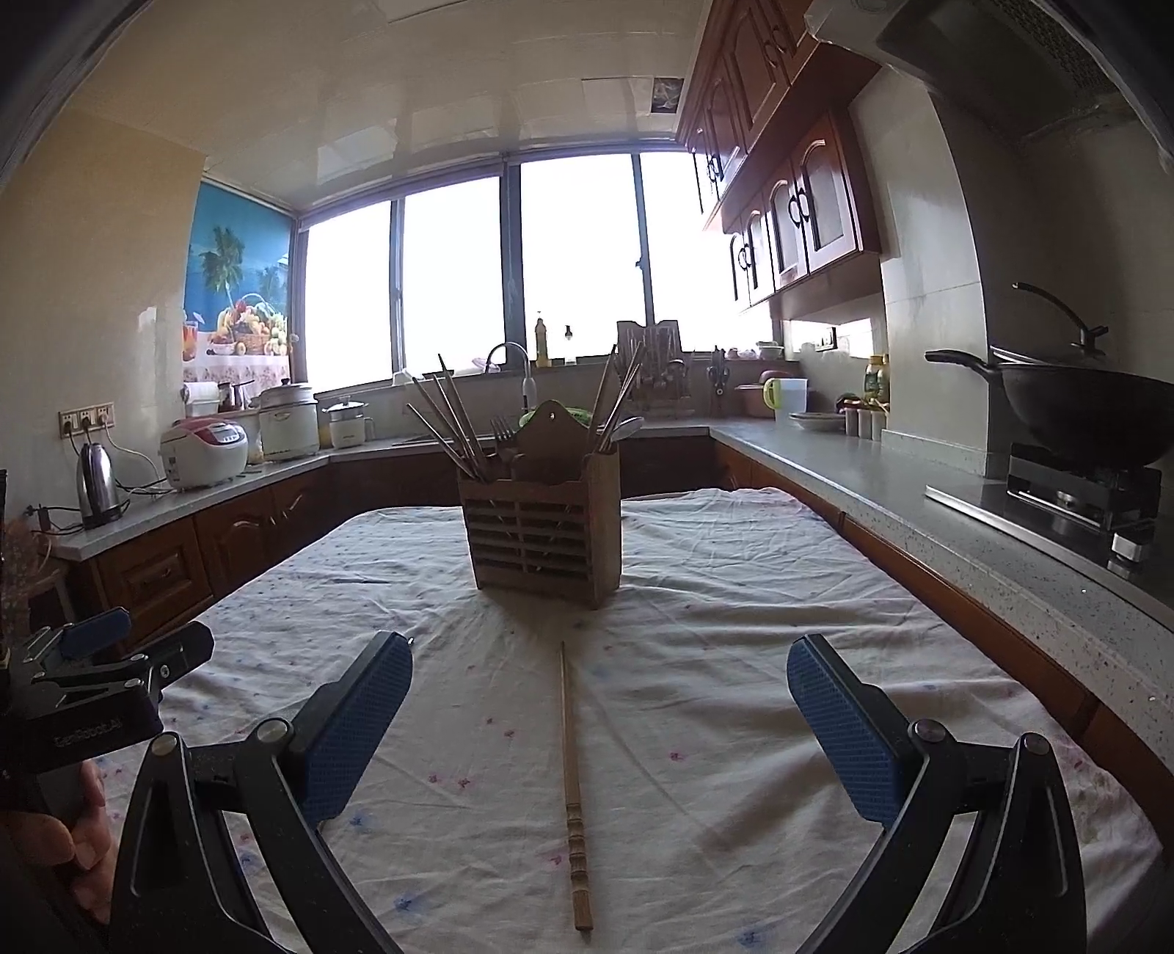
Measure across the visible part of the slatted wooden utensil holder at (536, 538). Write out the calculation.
Real size ~ 14.7 cm
Edge pixels: (470, 551), (620, 525)
Size in pixels = sqrt((620 - 470)**2 + (551 - 525)**2) = 152 px
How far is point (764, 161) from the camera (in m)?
1.004
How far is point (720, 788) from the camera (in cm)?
17.9
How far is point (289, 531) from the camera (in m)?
1.196
